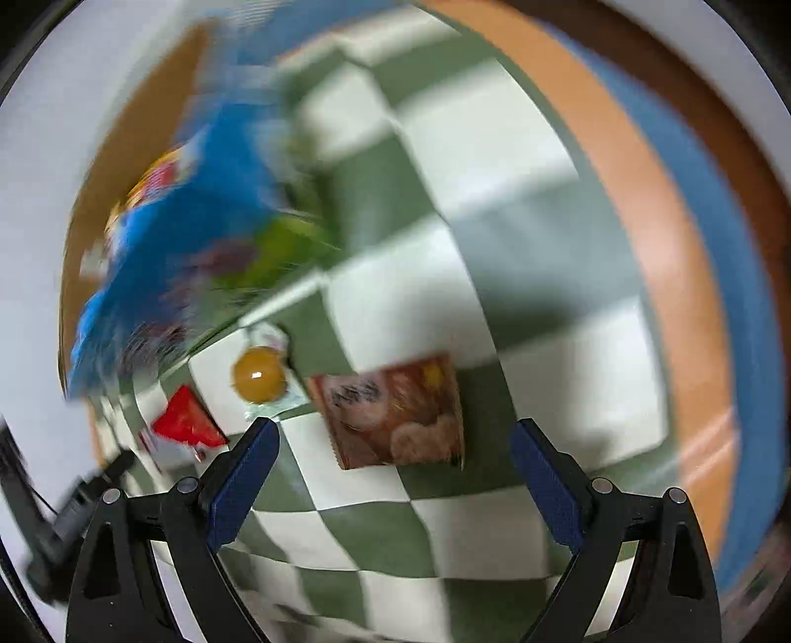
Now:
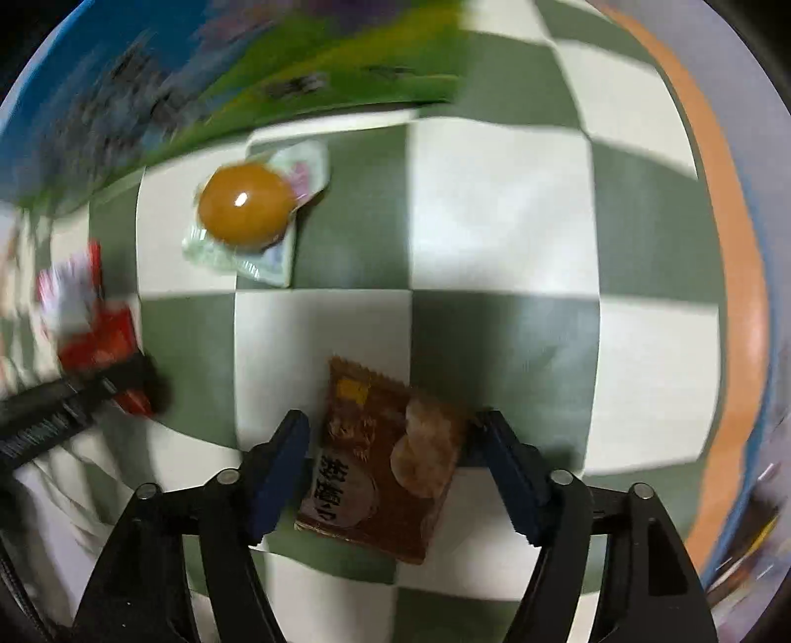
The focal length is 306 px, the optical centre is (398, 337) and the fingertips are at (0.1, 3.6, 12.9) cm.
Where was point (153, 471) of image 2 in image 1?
[269, 539]
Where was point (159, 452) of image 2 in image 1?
[271, 525]
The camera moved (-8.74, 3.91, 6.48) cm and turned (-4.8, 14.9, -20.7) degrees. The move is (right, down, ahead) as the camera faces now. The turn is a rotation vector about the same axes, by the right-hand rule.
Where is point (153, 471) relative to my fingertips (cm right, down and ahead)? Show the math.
Match in image 1: (269, 539)
Lens distortion: large, but it mostly cancels out here
Corrected for the turn = (269, 539) rotated by (4.8, -14.9, 20.7) degrees = (99, 458)
Shift in x = 99 - 153 = -54 px
Pixels from centre = 99 - 398 = -299 px
Depth = (focal length · move right - pixels from centre · move ahead) / shift = (306 · (-8.74) - (-299) · 6.48) / (-54) = (-2674.44 - (-1937.52)) / (-54) = -736.92 / (-54) = 13.6 cm
Right of the camera ≈ -16.1 cm
Down from the camera ≈ 8.8 cm
From the fingertips = (right, down, depth) - fingertips = (-16.1, 8.8, 13.6) - (0.1, 3.6, 12.9) = (-16.2, 5.2, 0.7) cm
Between the fingers? no
